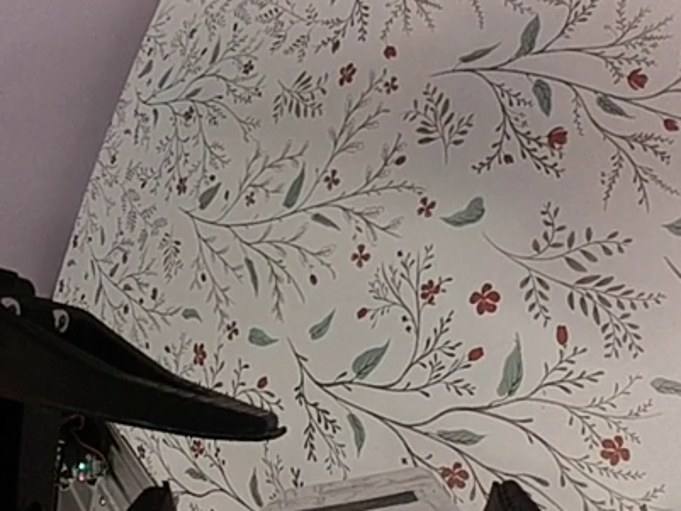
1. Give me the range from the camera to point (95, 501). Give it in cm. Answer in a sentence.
From the viewpoint of this photo, point (95, 501) is 54.1 cm away.
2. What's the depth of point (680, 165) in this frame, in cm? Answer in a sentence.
The scene depth at point (680, 165) is 24.0 cm.
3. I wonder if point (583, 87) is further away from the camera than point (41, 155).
No
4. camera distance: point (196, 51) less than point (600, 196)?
No
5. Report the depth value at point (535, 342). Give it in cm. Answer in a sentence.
Seen from the camera, point (535, 342) lies at a depth of 27.7 cm.
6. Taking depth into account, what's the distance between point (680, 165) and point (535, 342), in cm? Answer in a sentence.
As the crow flies, point (680, 165) to point (535, 342) is 11.2 cm.
